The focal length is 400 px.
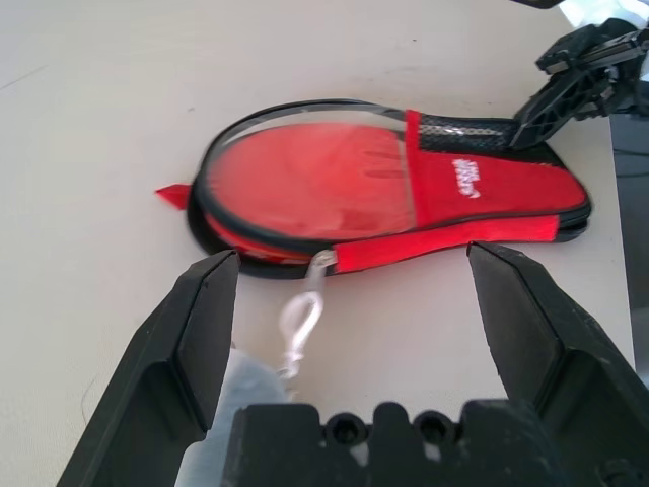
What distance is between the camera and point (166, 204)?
0.994 feet

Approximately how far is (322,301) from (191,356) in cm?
17.1

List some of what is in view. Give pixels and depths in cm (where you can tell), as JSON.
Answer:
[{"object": "paddle", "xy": [313, 183]}, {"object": "case", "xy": [486, 193], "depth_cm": 27.5}]

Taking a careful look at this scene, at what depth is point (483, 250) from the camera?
116 millimetres

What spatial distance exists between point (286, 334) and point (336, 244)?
6.1 centimetres

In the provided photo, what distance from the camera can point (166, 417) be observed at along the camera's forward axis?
0.269 ft

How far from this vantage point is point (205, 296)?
0.323 ft

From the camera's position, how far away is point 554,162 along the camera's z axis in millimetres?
307

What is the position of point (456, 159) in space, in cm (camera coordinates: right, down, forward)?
(9.8, -6.4, 29.8)

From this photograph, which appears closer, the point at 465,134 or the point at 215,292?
the point at 215,292

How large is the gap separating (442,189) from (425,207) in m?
0.023

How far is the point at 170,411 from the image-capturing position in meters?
0.082

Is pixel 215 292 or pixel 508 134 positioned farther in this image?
pixel 508 134

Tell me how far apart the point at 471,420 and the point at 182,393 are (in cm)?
5.6

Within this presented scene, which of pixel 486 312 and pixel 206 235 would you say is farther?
pixel 206 235

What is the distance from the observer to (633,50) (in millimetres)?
256

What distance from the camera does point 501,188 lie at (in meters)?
0.280

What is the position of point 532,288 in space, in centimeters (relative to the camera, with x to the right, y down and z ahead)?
(4.8, 1.0, 9.2)
